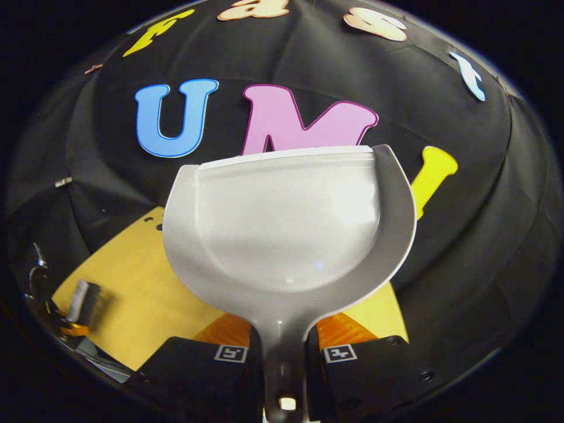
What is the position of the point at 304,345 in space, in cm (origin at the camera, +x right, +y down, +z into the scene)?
(1.2, 8.1, 7.5)

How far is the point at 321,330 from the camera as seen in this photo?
8.4cm

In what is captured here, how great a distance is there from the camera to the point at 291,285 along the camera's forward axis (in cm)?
13.5

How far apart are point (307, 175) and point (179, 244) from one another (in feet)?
0.41

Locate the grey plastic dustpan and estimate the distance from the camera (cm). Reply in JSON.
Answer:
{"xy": [286, 228], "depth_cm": 15.0}

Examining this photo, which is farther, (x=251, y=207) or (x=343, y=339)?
(x=251, y=207)

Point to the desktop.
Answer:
(140, 305)

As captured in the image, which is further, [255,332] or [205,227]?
[205,227]

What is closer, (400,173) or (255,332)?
(255,332)

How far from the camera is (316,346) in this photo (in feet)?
0.22

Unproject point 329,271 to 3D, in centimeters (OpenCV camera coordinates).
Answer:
(3.7, 5.2, 13.4)

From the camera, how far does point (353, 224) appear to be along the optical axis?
145mm

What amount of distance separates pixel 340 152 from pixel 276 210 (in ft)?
0.27

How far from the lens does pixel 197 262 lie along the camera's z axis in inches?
5.33

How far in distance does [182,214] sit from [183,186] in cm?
3.2

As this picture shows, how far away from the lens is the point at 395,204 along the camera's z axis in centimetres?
13.0

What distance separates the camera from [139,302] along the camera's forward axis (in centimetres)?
26.1

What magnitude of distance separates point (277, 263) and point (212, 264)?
56 mm

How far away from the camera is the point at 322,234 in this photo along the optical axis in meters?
0.14
